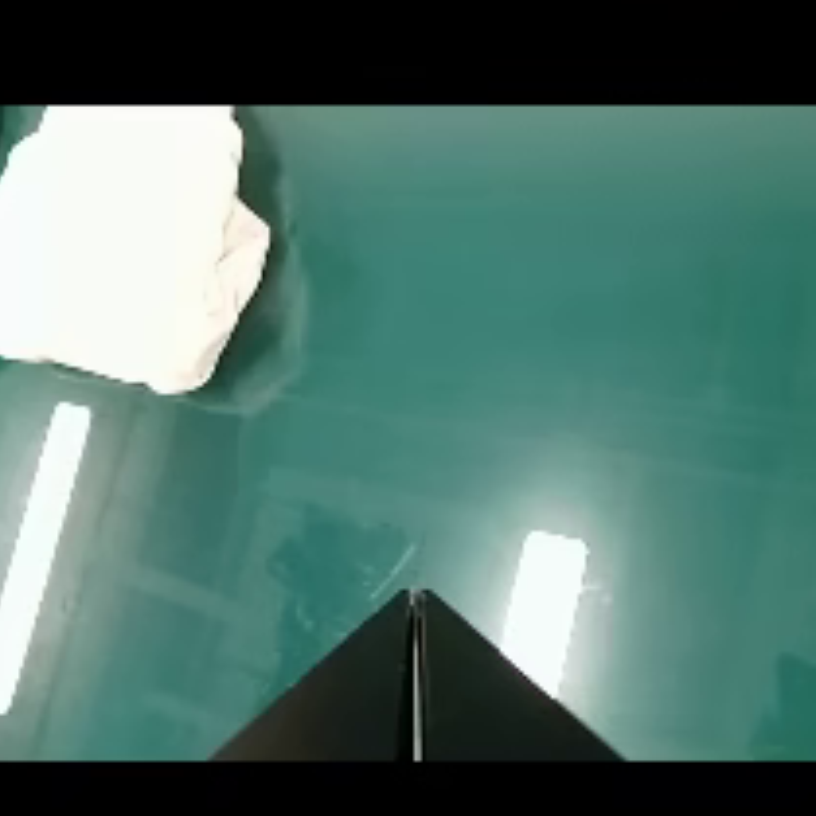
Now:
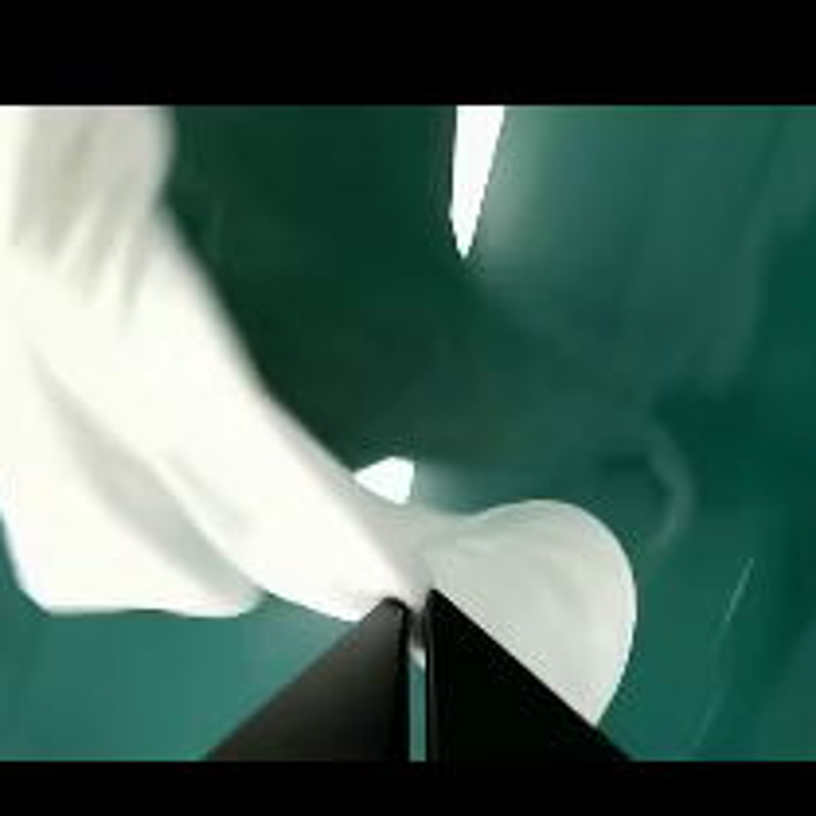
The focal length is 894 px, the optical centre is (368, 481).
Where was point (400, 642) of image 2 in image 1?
on the gripper
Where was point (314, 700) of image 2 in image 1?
on the gripper
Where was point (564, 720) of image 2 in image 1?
on the gripper
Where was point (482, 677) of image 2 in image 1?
on the gripper
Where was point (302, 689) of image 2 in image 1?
on the gripper
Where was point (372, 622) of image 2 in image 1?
on the gripper
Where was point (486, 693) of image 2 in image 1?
on the gripper
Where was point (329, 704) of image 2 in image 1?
on the gripper
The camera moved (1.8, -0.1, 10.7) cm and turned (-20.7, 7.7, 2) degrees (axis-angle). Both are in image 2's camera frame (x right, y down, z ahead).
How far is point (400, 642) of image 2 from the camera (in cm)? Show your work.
In image 1: it moves with the camera, so can't triangulate
Depth by eye: about 14.1 cm
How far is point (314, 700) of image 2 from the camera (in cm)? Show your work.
In image 1: it moves with the camera, so can't triangulate
Depth by eye: about 11.9 cm
